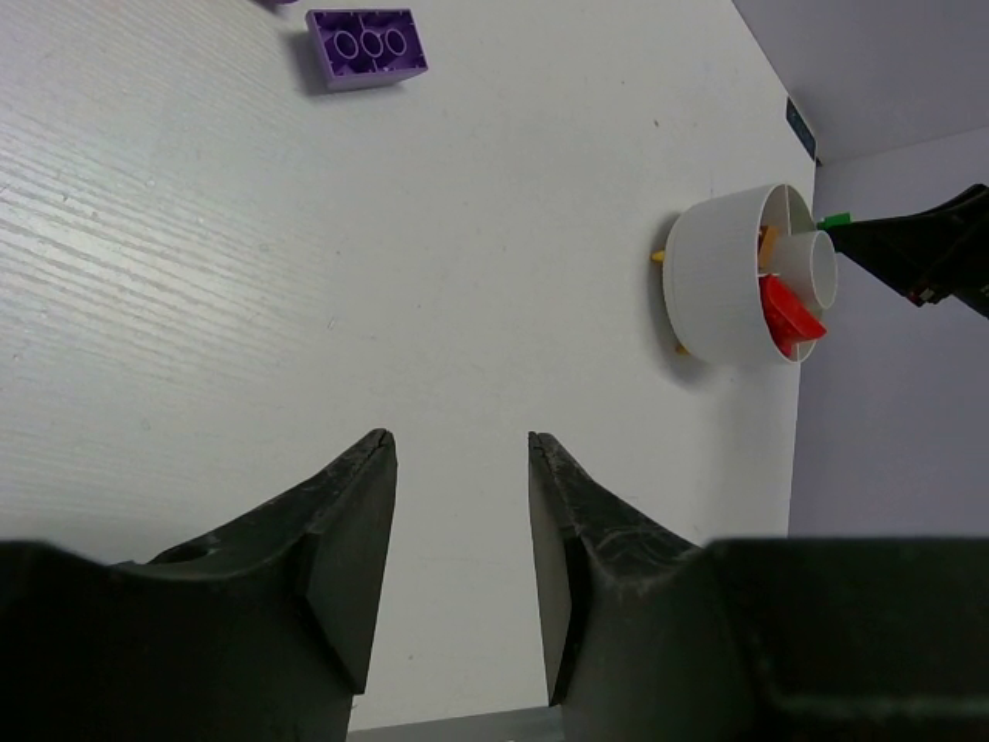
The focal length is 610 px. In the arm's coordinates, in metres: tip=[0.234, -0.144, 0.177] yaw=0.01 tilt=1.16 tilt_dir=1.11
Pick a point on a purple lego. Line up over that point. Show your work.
Purple lego: pixel (365, 47)
Where the gripper would land: (199, 433)
Gap right in the image ~ 0.068 m
Gap up in the image ~ 0.198 m
Image right, in the arm's axes = (cos(yaw), sin(yaw)) = (cos(0.01), sin(0.01)) = (1.000, 0.010)
Image up, in the arm's axes = (-sin(yaw), cos(yaw)) = (-0.010, 1.000)
Move = gap right * image right + gap up * image up = 0.068 * (1.000, 0.010) + 0.198 * (-0.010, 1.000) = (0.066, 0.199) m
New position = tip + move = (0.234, -0.144) + (0.066, 0.199) = (0.300, 0.055) m
Length of the move = sqrt(0.066**2 + 0.199**2) = 0.210 m
Lined up to begin with (within 0.02 m)? 0.210 >= 0.02, so no
